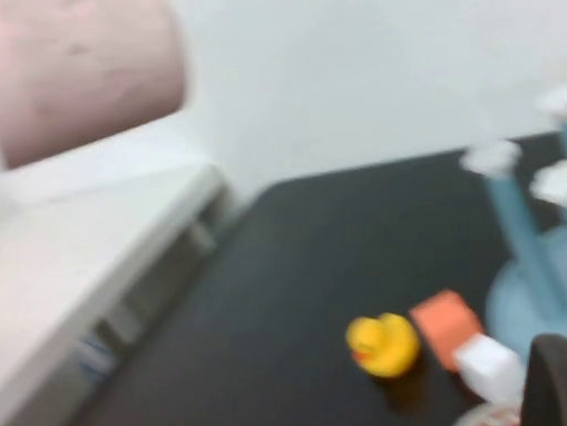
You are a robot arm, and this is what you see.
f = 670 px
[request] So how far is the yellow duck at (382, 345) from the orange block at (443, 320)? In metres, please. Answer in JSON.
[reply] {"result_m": 0.052}
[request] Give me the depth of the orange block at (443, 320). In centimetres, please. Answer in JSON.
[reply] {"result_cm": 46.9}
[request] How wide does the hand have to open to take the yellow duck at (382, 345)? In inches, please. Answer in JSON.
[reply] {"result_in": 2.0}
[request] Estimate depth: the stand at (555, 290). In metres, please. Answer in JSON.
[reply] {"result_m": 0.455}
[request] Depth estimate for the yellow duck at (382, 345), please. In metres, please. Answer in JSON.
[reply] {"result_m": 0.494}
